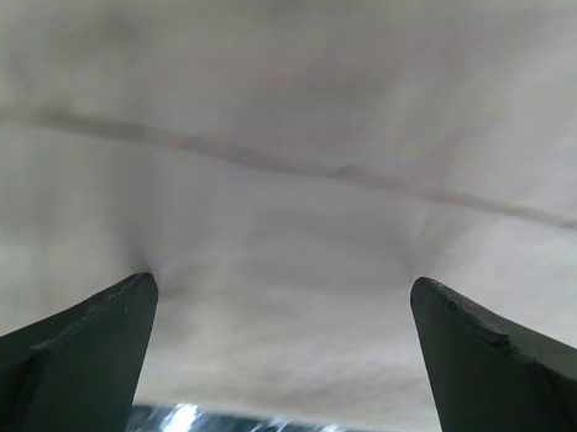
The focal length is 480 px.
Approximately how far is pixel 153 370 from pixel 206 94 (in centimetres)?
9.9

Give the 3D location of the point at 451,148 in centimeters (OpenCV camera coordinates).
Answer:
(4.8, -2.0, 14.2)

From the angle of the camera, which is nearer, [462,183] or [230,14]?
[230,14]

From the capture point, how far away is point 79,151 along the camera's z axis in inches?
5.32

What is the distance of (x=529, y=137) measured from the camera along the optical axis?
0.142 metres

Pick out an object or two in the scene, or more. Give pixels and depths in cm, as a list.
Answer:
- hem [260, 159]: 14.0 cm

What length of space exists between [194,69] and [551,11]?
0.314 ft

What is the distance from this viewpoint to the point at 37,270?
0.150 m

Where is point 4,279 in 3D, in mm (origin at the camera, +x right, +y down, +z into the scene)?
(-90, 20, 150)

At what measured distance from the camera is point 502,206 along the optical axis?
0.495 feet

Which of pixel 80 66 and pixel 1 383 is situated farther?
pixel 80 66

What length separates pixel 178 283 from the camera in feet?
0.508

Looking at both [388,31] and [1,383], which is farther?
[388,31]

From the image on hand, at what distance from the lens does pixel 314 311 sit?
163 mm

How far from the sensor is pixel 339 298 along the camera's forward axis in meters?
0.161

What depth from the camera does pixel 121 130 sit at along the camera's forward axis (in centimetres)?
13.3

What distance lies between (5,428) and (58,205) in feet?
0.264

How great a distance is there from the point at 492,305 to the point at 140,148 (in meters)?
0.127
